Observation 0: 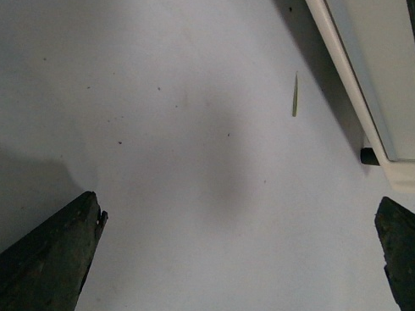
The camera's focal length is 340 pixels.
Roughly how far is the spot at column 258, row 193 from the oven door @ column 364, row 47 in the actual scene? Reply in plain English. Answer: Looks like 10.6 cm.
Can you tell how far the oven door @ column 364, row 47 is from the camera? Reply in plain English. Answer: That's 19.5 cm.
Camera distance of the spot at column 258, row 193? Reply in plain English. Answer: That's 19.0 cm.
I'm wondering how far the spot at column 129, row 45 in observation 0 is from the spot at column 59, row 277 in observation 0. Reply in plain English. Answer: Just about 7.5 cm.
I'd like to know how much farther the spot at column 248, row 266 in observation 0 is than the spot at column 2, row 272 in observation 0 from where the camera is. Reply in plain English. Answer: Depth difference is 11.7 cm.
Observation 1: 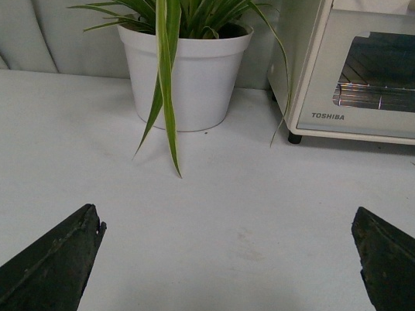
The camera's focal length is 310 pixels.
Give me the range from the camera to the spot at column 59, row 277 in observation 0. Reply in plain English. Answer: About 7.8 cm from the camera.
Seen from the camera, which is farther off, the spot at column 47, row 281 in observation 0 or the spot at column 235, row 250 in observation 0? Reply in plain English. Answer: It would be the spot at column 235, row 250 in observation 0.
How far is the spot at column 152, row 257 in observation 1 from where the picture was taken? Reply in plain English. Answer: The spot at column 152, row 257 in observation 1 sits about 25.2 cm away.
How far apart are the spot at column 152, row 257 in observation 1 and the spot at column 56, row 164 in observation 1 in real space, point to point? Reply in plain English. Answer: I get 17.4 cm.
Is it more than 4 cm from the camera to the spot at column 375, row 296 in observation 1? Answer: yes
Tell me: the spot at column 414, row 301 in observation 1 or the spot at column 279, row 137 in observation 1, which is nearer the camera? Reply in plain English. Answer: That's the spot at column 414, row 301 in observation 1.
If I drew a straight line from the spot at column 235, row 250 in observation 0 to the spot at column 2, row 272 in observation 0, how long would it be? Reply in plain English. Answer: Straight line: 12.1 cm.
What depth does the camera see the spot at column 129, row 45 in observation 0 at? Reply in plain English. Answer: About 11.3 cm.
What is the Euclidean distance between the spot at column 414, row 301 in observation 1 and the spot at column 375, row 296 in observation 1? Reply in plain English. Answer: Somewhere around 1.4 cm.
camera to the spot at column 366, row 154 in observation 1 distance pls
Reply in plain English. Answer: 42.5 cm.
